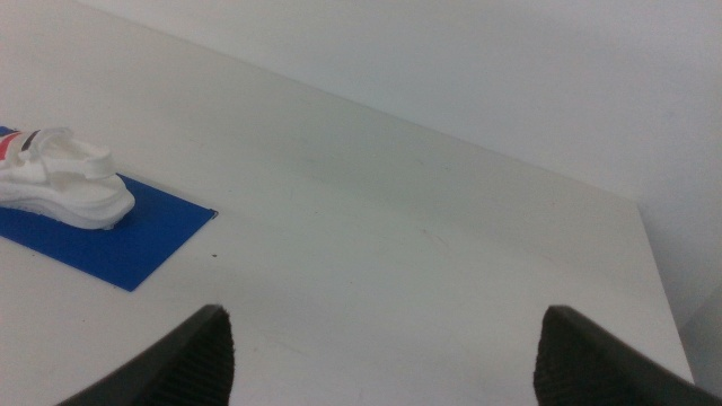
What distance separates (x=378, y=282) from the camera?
1.257ft

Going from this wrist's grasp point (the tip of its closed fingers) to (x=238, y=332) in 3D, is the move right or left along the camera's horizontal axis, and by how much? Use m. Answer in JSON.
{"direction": "left", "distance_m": 0.079}

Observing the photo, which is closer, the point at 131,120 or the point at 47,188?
the point at 47,188

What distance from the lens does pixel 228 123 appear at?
533 mm

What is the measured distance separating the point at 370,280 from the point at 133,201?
0.18 m

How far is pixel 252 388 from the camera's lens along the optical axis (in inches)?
11.41

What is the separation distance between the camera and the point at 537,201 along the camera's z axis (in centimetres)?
54.8

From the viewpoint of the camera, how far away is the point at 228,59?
2.213ft

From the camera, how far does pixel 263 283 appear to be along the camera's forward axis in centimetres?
35.7

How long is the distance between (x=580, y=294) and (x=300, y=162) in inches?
10.90

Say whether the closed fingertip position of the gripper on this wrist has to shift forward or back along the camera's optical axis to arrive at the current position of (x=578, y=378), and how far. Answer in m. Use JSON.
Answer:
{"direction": "back", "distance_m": 0.020}

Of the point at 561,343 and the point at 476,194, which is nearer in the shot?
the point at 561,343

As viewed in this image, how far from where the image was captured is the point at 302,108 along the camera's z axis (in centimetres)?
60.3

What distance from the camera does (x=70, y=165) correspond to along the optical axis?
1.134 feet

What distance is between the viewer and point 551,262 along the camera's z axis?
0.46 meters

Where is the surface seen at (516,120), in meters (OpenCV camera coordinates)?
(0.194, -0.102, 0.608)

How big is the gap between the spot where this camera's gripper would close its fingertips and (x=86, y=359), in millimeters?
230

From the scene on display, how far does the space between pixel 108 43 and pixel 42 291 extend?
1.395 ft

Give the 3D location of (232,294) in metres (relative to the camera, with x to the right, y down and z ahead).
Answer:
(-0.081, 0.060, 0.345)

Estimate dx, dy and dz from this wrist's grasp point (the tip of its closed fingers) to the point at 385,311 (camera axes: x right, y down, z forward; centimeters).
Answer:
(1.5, 4.3, 24.1)

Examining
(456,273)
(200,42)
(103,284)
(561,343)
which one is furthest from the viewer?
(200,42)

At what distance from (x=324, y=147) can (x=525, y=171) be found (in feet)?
0.80

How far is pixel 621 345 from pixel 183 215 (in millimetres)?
352

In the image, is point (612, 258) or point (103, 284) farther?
point (612, 258)

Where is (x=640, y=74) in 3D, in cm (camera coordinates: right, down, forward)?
(30.8, -14.0, 55.0)

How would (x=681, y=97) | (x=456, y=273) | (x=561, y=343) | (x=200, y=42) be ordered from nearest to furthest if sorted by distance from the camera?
1. (x=561, y=343)
2. (x=456, y=273)
3. (x=681, y=97)
4. (x=200, y=42)

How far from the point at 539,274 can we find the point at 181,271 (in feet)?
0.95
